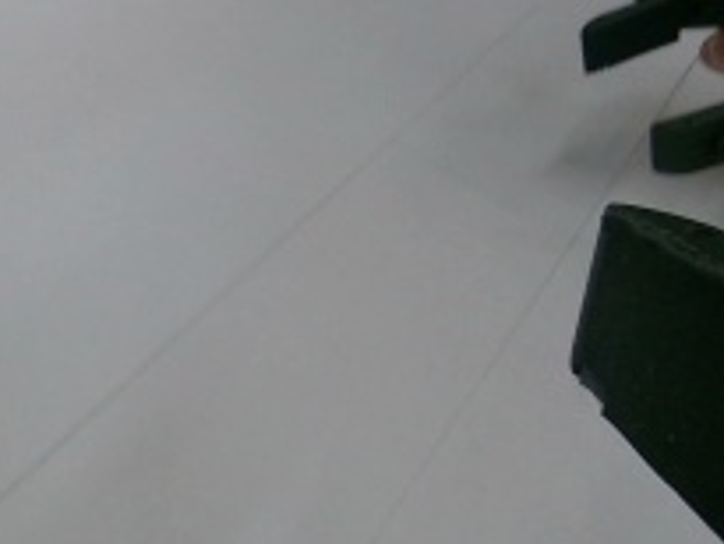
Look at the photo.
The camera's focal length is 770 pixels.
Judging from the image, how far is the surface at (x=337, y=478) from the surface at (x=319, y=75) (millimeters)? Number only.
227
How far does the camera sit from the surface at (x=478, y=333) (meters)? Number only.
0.296
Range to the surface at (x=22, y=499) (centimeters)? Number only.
20.3
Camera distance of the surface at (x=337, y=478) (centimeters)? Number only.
23.7
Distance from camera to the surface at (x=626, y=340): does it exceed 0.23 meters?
No
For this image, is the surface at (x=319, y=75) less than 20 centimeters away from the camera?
No
